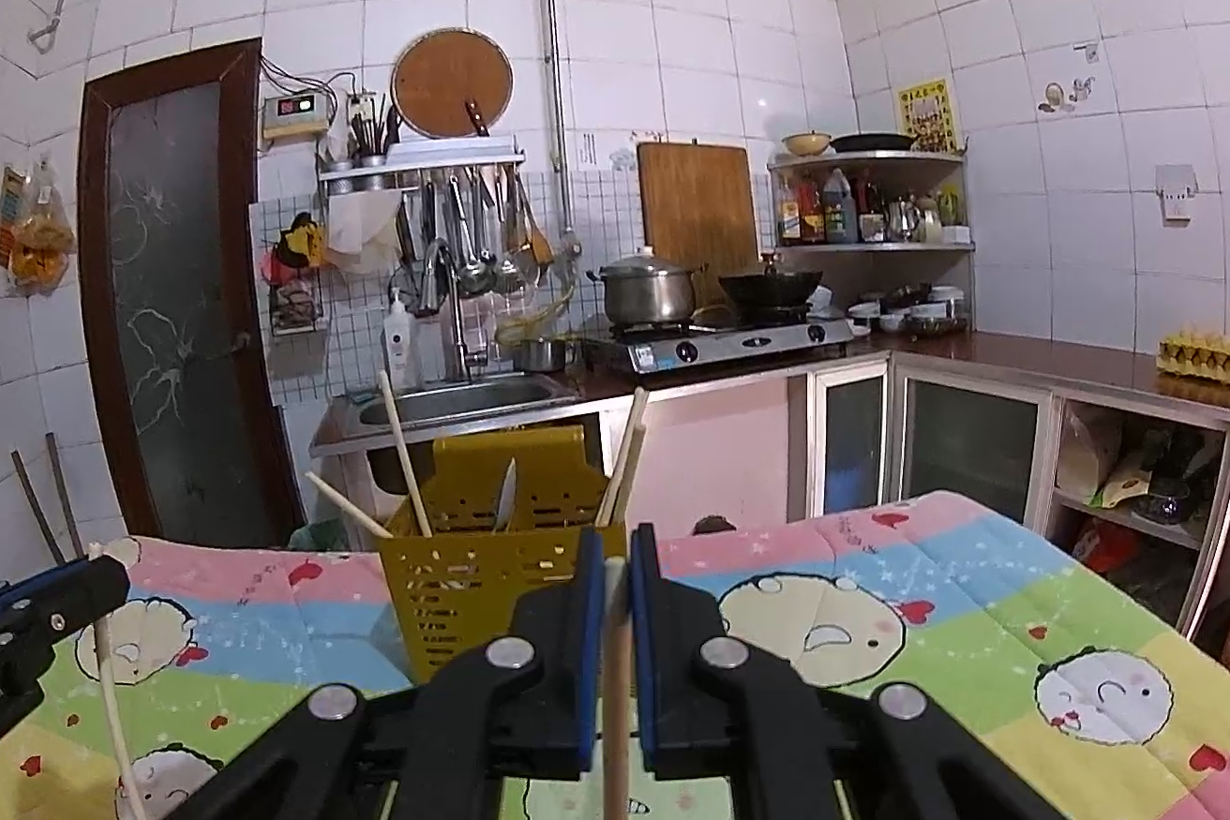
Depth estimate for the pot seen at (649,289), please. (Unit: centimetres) The camera is 144.7 centimetres from the pot seen at (649,289).
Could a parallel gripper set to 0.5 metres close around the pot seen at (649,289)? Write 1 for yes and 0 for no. 1
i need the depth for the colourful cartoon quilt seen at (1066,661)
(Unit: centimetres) Depth: 25.7 centimetres.
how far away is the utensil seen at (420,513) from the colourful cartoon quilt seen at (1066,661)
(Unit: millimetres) It comes to 453 millimetres.
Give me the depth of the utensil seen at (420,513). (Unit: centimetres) Its depth is about 37.7 centimetres.
